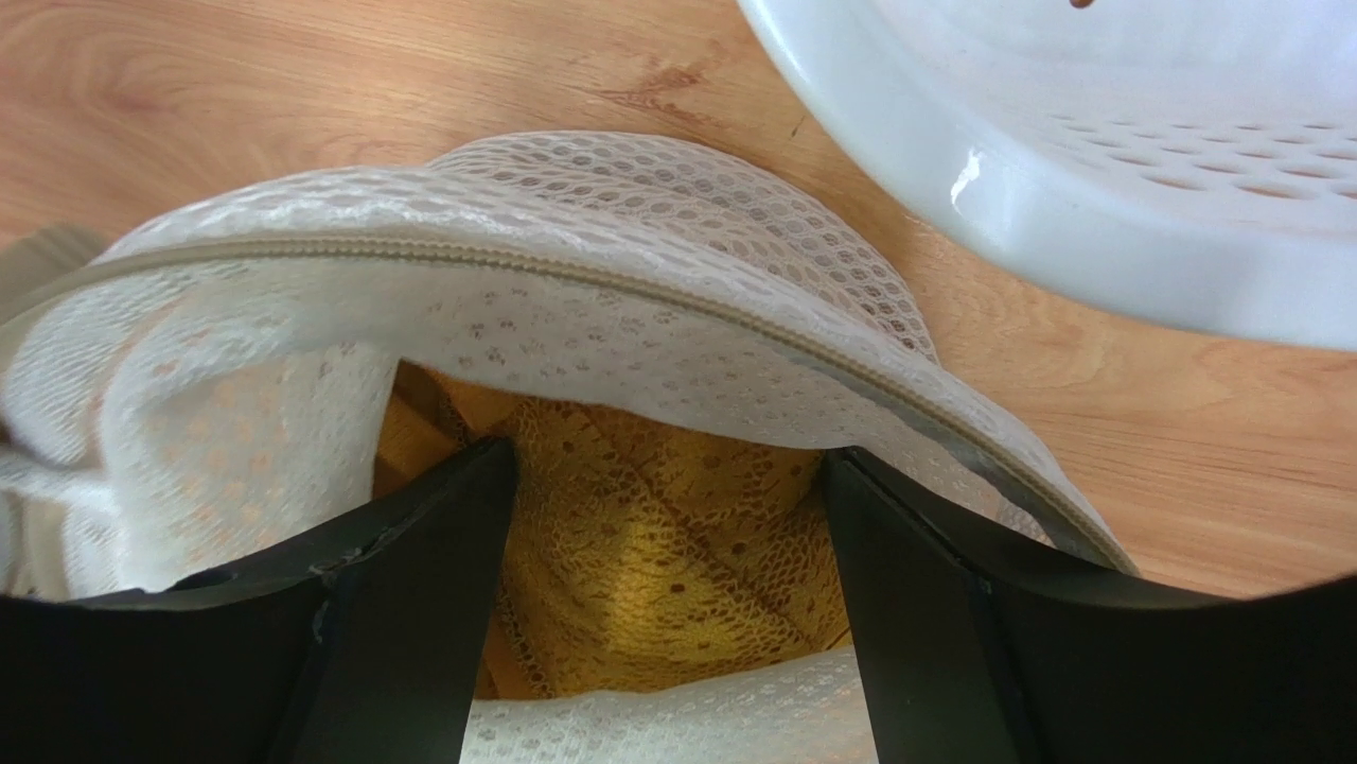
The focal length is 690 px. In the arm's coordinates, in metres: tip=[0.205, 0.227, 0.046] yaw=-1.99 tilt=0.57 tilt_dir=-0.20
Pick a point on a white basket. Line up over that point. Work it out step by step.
White basket: pixel (1194, 128)
Where the gripper would land: (666, 458)
Gap right in the image ~ 0.096 m
Gap up in the image ~ 0.068 m
Image right, in the arm's axes = (cos(yaw), sin(yaw)) = (cos(-1.99), sin(-1.99)) = (-0.407, -0.913)
Image up, in the arm's axes = (-sin(yaw), cos(yaw)) = (0.913, -0.407)
Move = gap right * image right + gap up * image up = 0.096 * (-0.407, -0.913) + 0.068 * (0.913, -0.407) = (0.023, -0.115) m
New position = tip + move = (0.205, 0.227) + (0.023, -0.115) = (0.228, 0.112) m
Distance to move = sqrt(0.023**2 + (-0.115)**2) = 0.117 m
Lined up before moving (within 0.02 m)? 0.117 >= 0.02, so no
